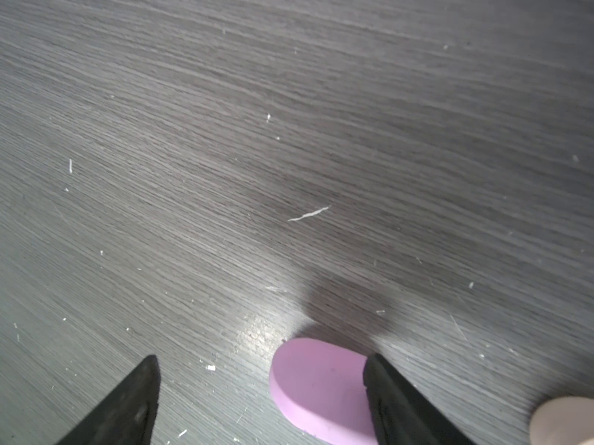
How much distance separates the camera from the spot at pixel (389, 277)? Reply in plain English. The depth of the spot at pixel (389, 277) is 13.6 cm.
Estimate the camera's range to the spot at pixel (319, 58). Reply in plain English. In this image, the depth of the spot at pixel (319, 58) is roughly 13.4 cm.
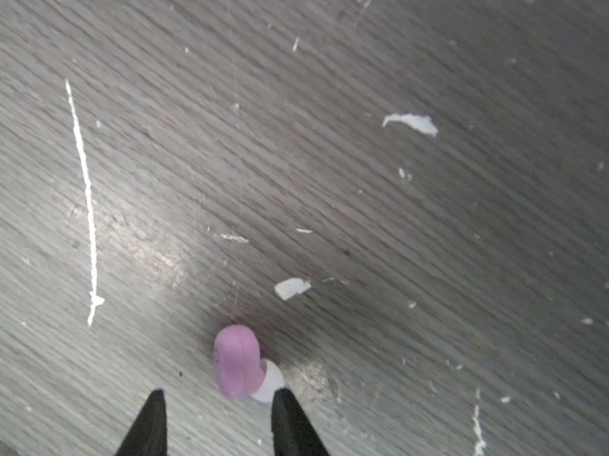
How much distance separates the camera from the spot at pixel (160, 81)? Reply in plain English. The depth of the spot at pixel (160, 81) is 9.7 cm.
Estimate the camera's range to the spot at pixel (599, 295). Reply in plain English. In this image, the depth of the spot at pixel (599, 295) is roughly 12.8 cm.
